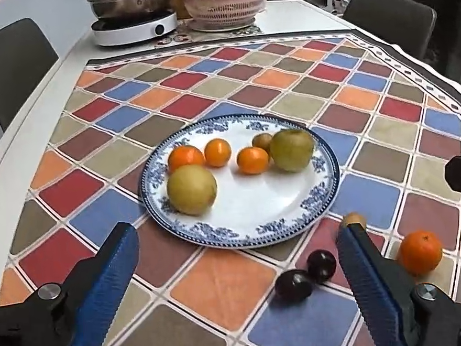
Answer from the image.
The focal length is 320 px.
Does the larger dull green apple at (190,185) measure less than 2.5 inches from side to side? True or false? true
